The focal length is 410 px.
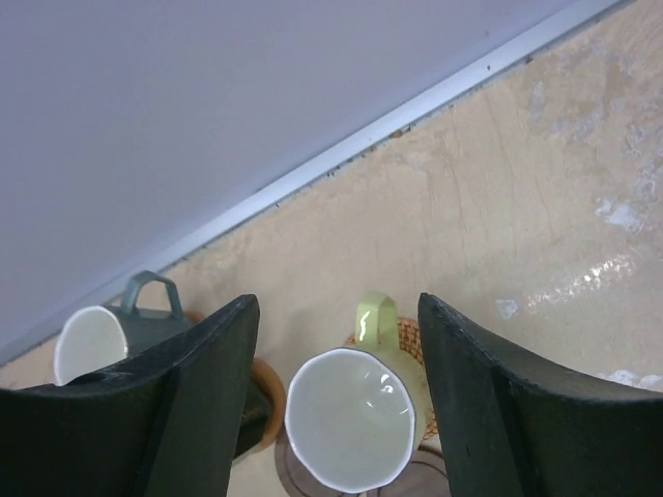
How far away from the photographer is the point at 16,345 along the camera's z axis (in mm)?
560

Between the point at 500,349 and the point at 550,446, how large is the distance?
0.116 feet

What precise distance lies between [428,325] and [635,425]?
8.5 centimetres

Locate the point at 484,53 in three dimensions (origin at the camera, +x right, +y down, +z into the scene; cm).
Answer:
(13.4, -18.8, 37.6)

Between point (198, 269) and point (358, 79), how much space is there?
26.0cm

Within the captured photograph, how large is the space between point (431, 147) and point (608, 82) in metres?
0.146

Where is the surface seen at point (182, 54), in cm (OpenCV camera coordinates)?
(-10.3, -13.2, 26.5)

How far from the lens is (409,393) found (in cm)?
23.2

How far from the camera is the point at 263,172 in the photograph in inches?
16.94

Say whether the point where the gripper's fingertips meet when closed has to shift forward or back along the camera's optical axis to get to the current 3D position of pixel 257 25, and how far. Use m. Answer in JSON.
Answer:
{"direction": "forward", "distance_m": 0.117}

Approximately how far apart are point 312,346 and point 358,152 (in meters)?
0.196

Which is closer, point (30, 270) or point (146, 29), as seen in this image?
point (146, 29)

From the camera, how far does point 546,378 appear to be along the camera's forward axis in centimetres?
7.2

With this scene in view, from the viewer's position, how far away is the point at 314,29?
11.25 inches

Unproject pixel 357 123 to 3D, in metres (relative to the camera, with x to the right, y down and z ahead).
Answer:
(0.018, -0.133, 0.413)

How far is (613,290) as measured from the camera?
30.3cm

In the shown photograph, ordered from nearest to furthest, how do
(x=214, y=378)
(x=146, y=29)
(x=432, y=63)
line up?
(x=214, y=378), (x=146, y=29), (x=432, y=63)

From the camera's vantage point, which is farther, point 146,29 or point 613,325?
point 613,325

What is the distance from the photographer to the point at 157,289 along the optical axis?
0.466 metres

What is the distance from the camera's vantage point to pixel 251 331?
0.455 feet

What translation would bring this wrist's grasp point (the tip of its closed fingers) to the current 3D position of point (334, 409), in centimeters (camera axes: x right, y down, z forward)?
(-0.3, 8.9, 13.2)

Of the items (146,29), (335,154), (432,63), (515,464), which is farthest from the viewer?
(335,154)

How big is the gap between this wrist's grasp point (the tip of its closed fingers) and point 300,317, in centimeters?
25.2

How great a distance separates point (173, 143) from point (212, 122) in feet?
0.125

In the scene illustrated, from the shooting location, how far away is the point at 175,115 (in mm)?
312

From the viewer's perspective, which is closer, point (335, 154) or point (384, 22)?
point (384, 22)

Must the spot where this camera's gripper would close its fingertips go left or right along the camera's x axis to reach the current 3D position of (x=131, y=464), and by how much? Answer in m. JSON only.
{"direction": "left", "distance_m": 0.031}
